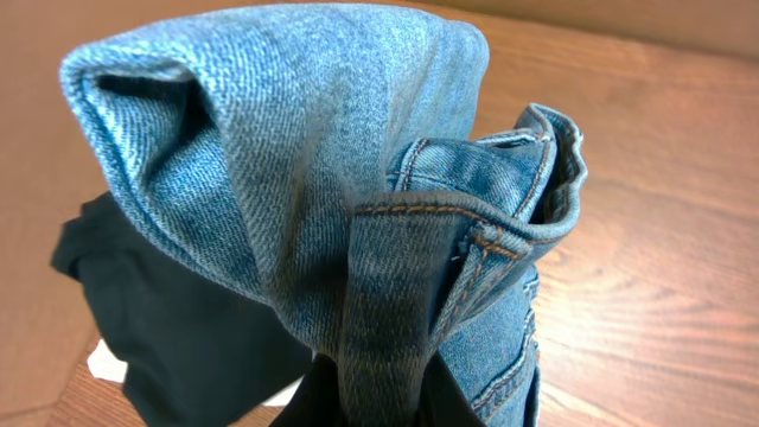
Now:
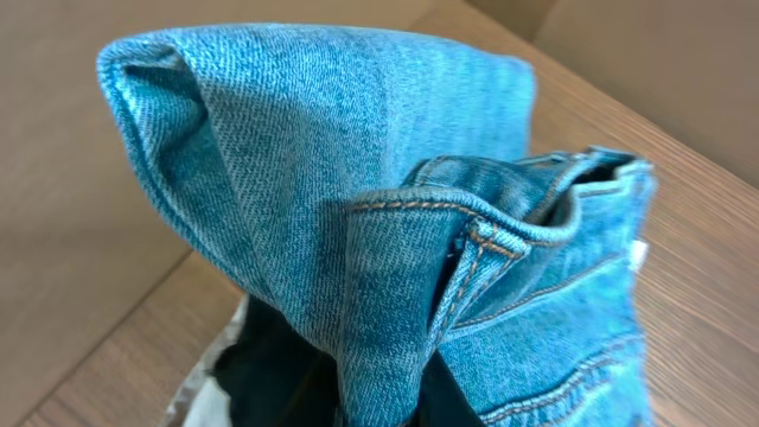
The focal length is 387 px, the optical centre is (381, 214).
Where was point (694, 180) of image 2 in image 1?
[504, 44]
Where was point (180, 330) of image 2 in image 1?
hidden
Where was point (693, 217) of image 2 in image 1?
[505, 76]
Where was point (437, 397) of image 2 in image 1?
on the gripper
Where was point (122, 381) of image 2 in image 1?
hidden
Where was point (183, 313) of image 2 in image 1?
hidden
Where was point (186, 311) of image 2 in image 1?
hidden
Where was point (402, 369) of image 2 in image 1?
on the gripper
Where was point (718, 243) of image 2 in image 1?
[531, 90]
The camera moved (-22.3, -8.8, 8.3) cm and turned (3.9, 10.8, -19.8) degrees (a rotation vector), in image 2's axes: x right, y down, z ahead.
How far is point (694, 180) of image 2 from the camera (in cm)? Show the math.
Match in image 1: (504, 44)
Lens distortion: small
Corrected for the turn = (504, 44) rotated by (-3.9, -10.8, 19.8) degrees = (468, 117)
Shift in x = 468 - 694 = -226 px
Pixels from centre = 468 - 381 = 87 px
Depth = (focal length · move right - pixels from centre · move ahead) / shift = (387 · (-22.3) - 87 · 8.3) / (-226) = (-8630.1 - 722.1) / (-226) = -9352.2 / (-226) = 41.4 cm
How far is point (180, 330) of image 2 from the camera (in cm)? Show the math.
Match in image 1: hidden, so can't triangulate
Estimated depth ≈ 30.9 cm
